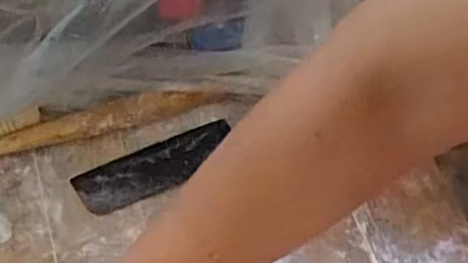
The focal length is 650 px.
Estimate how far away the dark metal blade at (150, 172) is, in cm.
59.5
